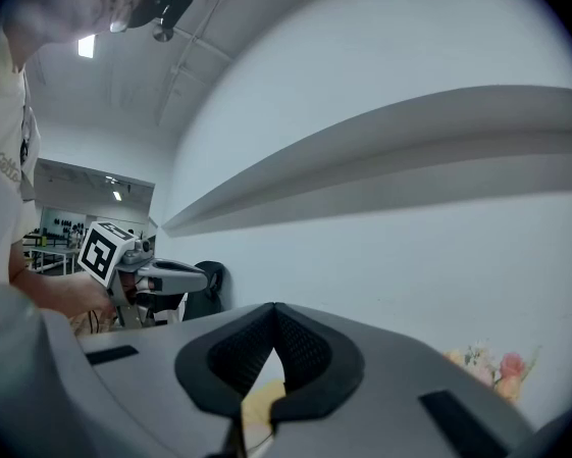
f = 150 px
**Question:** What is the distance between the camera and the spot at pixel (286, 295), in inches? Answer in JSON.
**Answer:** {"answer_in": 19.9}

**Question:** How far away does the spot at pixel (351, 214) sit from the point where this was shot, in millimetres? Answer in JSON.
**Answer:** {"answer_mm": 400}

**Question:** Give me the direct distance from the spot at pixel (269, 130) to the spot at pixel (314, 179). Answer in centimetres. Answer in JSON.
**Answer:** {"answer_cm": 20.8}

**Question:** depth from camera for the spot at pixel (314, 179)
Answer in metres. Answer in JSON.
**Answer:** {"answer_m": 0.490}

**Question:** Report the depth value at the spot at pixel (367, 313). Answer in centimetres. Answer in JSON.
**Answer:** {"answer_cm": 33.4}

